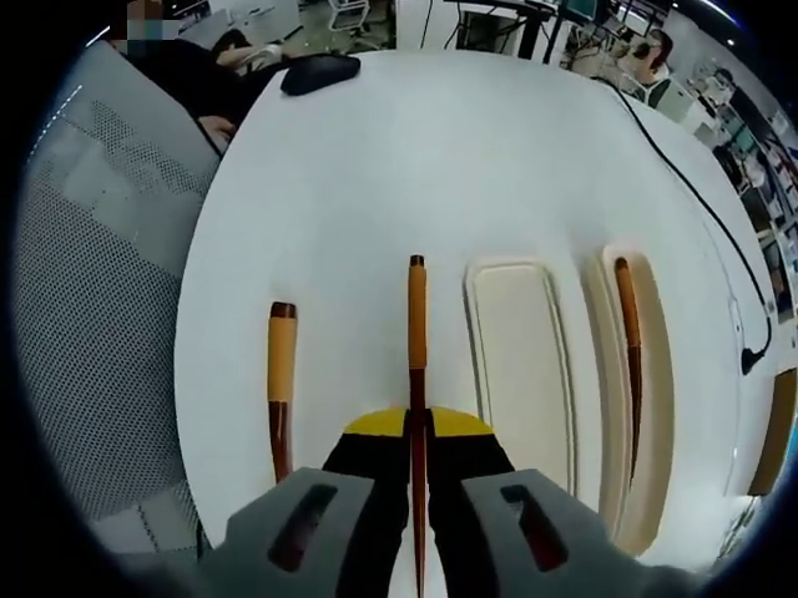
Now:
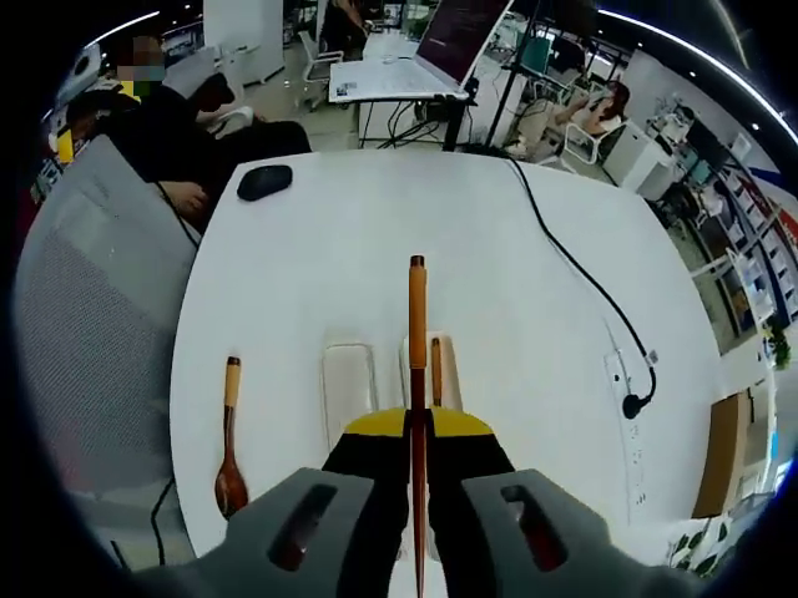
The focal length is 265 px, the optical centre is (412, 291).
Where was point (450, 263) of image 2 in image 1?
[599, 166]
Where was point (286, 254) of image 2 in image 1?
[369, 137]
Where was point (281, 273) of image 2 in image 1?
[365, 160]
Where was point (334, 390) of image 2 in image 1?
[496, 346]
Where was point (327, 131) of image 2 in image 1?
hidden
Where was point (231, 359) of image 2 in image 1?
[279, 307]
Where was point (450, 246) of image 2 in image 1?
[590, 147]
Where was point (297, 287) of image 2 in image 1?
[398, 175]
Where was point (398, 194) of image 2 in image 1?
[508, 87]
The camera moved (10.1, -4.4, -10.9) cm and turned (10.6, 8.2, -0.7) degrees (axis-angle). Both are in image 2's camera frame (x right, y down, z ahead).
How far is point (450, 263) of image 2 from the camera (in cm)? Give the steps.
Match in image 1: (599, 166)
Lens distortion: too large to triangulate
Estimated depth ≈ 33.6 cm
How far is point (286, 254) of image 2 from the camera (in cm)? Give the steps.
Match in image 1: (369, 137)
Lens distortion: too large to triangulate
Estimated depth ≈ 31.1 cm
